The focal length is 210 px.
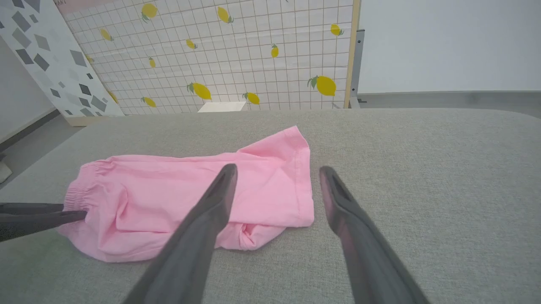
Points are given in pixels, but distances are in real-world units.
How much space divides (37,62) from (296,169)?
1.528 m

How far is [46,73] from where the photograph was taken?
1.054 metres

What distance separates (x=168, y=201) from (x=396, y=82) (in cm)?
101.3

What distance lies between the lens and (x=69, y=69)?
100.8 cm

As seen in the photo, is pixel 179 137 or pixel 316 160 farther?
pixel 179 137

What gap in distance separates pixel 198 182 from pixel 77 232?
14.9 cm

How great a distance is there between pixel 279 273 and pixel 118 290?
0.165 m

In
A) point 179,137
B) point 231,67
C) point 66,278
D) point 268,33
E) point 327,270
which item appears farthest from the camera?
point 231,67

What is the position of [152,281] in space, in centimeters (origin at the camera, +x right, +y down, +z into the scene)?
(-3.0, 3.4, 5.3)

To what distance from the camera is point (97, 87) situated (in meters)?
1.049

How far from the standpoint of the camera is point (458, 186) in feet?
0.778

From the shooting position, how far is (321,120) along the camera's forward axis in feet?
1.217

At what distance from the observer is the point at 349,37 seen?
0.678 meters

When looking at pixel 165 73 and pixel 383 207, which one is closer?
pixel 383 207

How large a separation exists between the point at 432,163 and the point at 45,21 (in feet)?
4.801

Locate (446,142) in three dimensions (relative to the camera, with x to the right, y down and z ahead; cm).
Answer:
(25.6, -1.2, 29.4)

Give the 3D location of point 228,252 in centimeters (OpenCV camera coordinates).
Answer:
(-4.2, 10.6, 21.8)

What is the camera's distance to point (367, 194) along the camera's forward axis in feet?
0.810

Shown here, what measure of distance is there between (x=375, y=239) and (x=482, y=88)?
1203 millimetres

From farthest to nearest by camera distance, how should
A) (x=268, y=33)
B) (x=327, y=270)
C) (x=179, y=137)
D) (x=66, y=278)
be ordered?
(x=268, y=33) → (x=179, y=137) → (x=66, y=278) → (x=327, y=270)

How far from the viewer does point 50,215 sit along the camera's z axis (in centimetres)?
21.4

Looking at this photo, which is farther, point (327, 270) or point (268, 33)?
point (268, 33)

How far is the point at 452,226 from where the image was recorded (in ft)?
0.672
